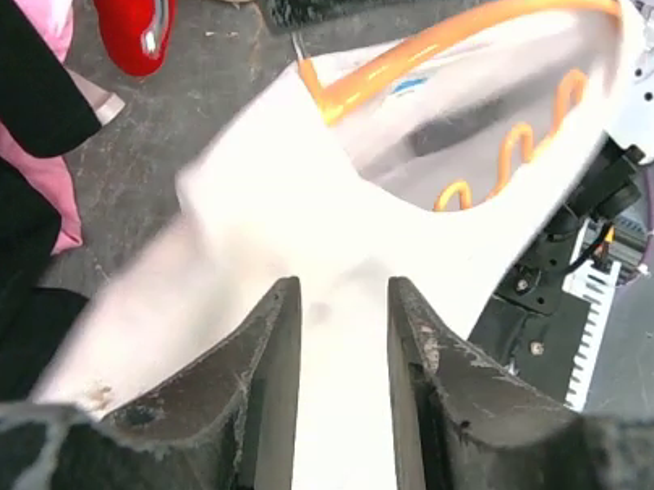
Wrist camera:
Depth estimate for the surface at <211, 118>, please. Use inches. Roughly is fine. Looks like 23 in.
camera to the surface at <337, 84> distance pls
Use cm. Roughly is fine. The camera is 18 cm from the surface at <337, 84>.
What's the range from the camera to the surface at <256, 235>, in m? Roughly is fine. 0.18 m from the camera.
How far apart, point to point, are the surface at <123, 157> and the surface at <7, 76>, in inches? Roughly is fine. Close to 9 in.
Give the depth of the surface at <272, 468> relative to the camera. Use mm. I'd say 90 mm.
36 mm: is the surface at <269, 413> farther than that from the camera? yes
